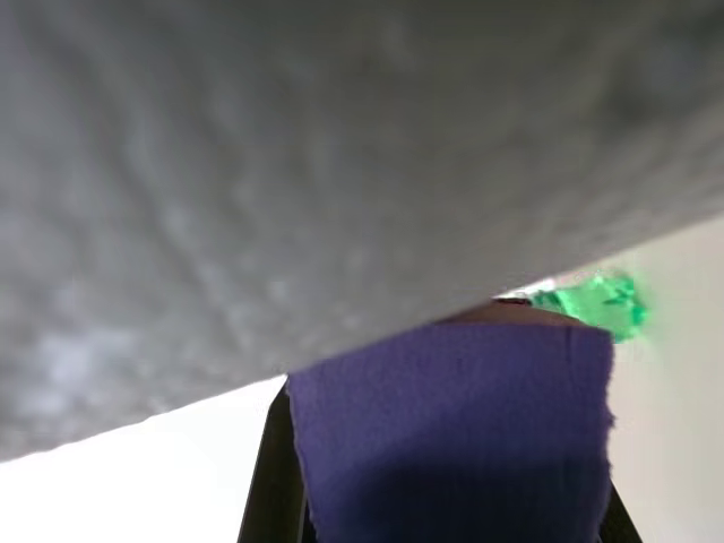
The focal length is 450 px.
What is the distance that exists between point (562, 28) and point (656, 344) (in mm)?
403

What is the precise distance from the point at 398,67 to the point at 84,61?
1.06 inches

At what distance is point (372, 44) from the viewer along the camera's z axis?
41 millimetres

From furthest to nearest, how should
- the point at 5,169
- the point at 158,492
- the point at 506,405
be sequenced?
the point at 158,492, the point at 506,405, the point at 5,169

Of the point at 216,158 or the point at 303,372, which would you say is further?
the point at 303,372

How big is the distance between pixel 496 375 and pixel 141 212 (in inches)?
1.84

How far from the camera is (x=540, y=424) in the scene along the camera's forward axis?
0.060 meters

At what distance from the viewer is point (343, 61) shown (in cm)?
4.1

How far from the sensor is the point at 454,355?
0.195 feet

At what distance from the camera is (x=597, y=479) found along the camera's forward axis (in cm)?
6.1

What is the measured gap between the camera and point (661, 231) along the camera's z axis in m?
0.062

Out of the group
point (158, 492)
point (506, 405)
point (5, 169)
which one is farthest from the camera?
point (158, 492)

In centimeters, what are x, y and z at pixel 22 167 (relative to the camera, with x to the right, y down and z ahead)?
(-2.9, -0.9, 3.7)

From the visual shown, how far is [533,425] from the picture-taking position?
0.060 meters

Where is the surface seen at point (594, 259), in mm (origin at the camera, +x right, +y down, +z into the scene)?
(33, -2, 64)

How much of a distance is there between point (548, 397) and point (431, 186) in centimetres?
3.4

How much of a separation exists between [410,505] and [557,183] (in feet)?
0.150

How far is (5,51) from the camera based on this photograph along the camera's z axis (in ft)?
0.114

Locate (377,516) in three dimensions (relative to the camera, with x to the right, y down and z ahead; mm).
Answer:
(2, 33, 61)

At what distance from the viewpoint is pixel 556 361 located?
0.193 feet

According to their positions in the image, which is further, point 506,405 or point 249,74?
point 506,405

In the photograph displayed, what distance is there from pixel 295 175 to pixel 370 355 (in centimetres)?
2.7

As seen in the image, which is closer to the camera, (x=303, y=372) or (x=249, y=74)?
(x=249, y=74)
